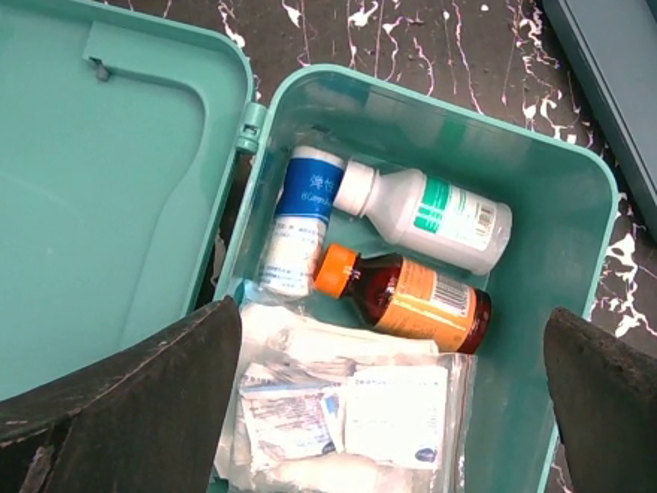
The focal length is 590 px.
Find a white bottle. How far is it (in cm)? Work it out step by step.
Location: (424, 215)
Opposite edges: (341, 184), (506, 242)
Apparent size = √((506 − 341)² + (242 − 184)²) = 175 px
True size ≈ 9.9 cm
Depth = focal length × true size / apparent size = 590 × 9.9 / 175 = 33.4 cm
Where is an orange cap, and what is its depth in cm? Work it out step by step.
Location: (338, 262)
Opposite edges: (325, 292), (345, 247)
Apparent size = √((345 − 325)² + (292 − 247)²) = 49 px
True size ≈ 2.7 cm
Depth = focal length × true size / apparent size = 590 × 2.7 / 49 = 32.5 cm
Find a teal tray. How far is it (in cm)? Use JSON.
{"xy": [88, 123], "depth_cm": 26.2}
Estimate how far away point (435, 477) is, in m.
0.287
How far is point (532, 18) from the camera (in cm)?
38.7
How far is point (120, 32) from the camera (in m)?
0.254
